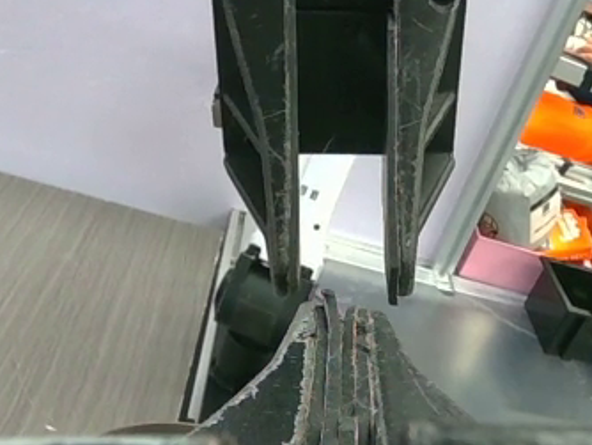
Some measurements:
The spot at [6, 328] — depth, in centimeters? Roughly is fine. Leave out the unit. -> 65
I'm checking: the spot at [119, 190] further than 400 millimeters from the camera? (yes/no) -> Yes.
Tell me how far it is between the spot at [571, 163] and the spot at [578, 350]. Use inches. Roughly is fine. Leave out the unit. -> 28
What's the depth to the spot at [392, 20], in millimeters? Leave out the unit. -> 184
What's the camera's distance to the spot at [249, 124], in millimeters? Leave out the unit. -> 209
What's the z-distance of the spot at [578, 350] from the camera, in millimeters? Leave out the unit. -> 844
